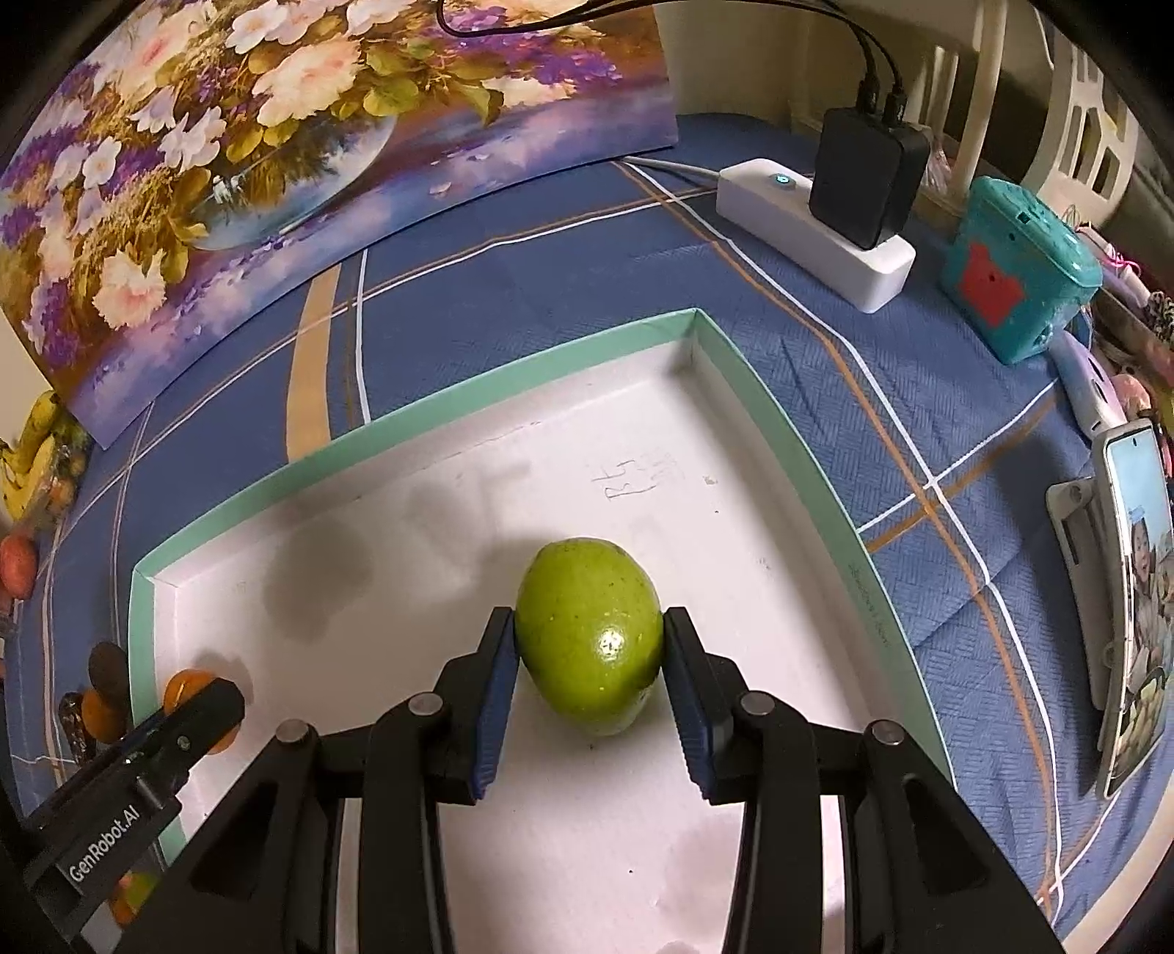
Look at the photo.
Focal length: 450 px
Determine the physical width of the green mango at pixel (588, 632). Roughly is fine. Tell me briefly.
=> Measured across, the green mango at pixel (588, 632) comes to 4 cm.
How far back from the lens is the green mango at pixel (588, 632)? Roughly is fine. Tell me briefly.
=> The distance between the lens and the green mango at pixel (588, 632) is 10 cm.
